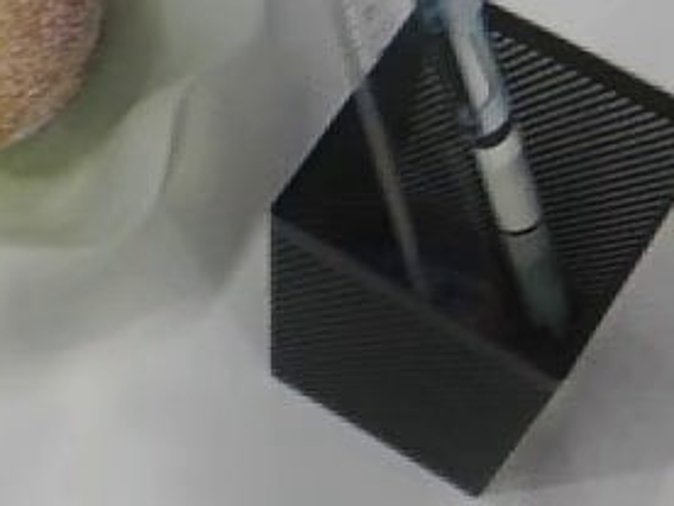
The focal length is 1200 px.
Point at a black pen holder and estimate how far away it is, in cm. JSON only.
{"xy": [443, 370], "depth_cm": 27.2}
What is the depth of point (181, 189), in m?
0.377
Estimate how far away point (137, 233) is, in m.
0.374
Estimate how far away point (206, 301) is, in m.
0.366
